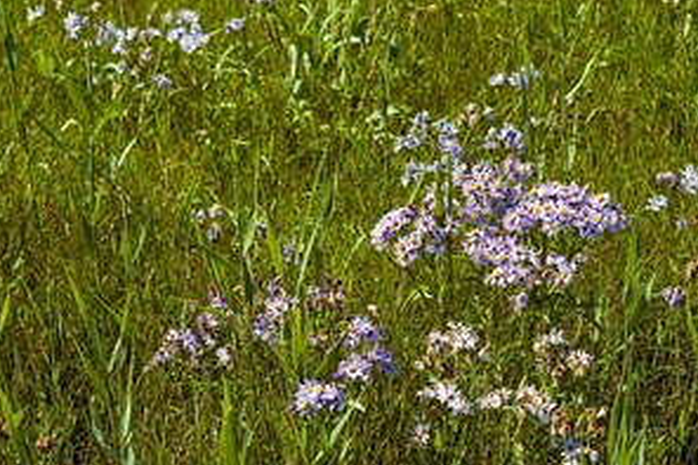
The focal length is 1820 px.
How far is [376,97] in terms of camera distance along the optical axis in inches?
147

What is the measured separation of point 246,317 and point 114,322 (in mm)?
451

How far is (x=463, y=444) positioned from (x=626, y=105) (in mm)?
1252

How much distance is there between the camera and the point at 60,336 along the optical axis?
2.71 meters

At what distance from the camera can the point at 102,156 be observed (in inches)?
136

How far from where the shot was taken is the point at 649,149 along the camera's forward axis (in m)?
3.50

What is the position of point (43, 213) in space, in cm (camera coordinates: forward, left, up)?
(325, 54, 3)

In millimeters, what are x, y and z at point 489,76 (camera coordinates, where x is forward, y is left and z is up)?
(3842, -296, 329)

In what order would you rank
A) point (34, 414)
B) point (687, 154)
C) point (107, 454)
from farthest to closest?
point (687, 154)
point (34, 414)
point (107, 454)

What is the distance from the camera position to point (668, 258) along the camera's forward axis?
3100 millimetres

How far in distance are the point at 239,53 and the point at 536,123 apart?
0.80m

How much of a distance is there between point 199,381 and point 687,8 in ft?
5.21

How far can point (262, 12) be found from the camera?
3903 mm

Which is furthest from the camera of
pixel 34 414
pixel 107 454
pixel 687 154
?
pixel 687 154

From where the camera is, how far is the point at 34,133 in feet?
11.8

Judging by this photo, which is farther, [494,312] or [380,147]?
[380,147]

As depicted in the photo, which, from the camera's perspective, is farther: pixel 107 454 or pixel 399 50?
pixel 399 50

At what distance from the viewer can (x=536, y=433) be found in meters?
2.67

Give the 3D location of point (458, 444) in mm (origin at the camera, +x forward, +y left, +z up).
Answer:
(2679, -161, -312)

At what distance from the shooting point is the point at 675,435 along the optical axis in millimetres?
2747

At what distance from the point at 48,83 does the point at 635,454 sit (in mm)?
1872

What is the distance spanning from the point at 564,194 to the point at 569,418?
40 cm

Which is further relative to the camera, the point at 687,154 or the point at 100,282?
the point at 687,154
